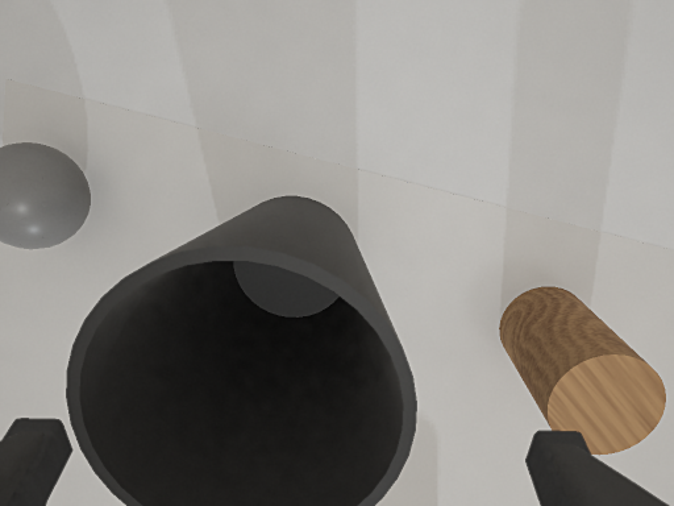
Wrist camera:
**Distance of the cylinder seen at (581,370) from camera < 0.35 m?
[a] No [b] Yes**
b

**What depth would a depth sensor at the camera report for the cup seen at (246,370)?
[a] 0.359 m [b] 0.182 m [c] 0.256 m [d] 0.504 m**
b

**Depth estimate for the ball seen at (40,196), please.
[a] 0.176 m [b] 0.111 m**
a

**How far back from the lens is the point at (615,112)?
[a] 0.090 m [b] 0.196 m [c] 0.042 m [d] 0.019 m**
b

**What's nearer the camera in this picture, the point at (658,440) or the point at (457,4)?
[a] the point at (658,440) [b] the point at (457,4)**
b

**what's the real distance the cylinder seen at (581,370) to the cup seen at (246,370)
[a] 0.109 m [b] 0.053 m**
a

